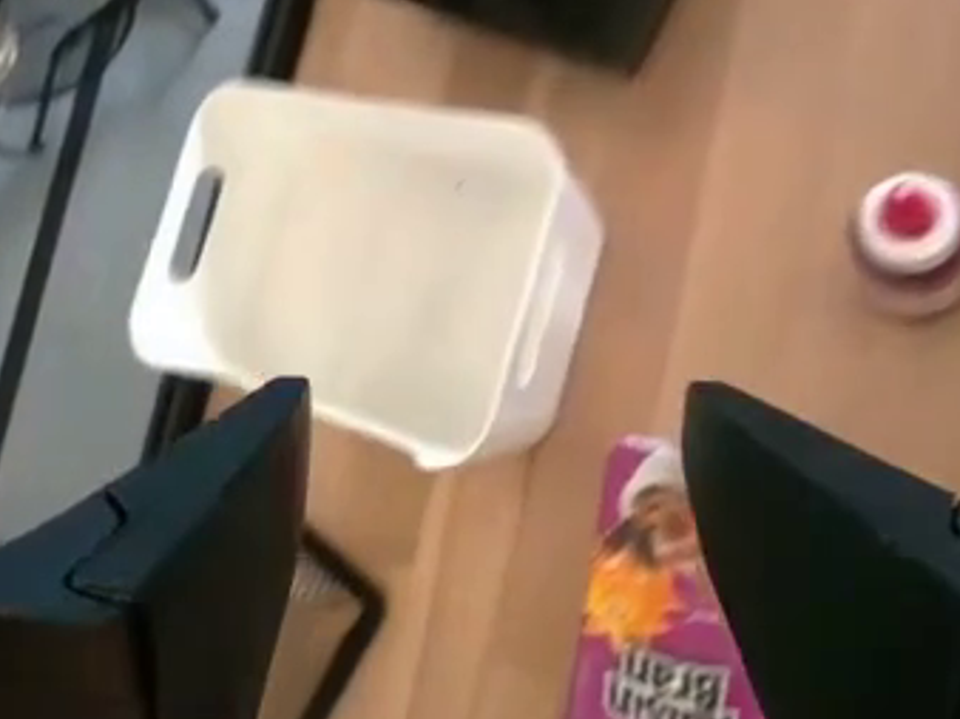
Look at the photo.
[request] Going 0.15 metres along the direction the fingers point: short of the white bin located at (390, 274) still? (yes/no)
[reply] yes
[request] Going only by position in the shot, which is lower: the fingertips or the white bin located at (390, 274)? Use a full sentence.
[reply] The fingertips are lower in the shot.
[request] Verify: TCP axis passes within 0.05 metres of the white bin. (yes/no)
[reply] no
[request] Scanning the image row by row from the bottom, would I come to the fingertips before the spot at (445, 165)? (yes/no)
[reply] Yes.
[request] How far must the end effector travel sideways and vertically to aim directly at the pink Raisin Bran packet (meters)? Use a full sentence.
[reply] To center the pink Raisin Bran packet on the tool axis, the gripper moves 0.080 metres right and 0.202 metres down.
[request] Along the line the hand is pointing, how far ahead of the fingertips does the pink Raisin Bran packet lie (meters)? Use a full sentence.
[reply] The forward distance from the fingertips along the tool axis to the pink Raisin Bran packet is 0.157 metres.
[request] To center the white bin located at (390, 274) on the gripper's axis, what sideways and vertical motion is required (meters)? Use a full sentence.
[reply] To center the white bin located at (390, 274) on the tool axis, the gripper moves 0.021 metres left and 0.110 metres down.
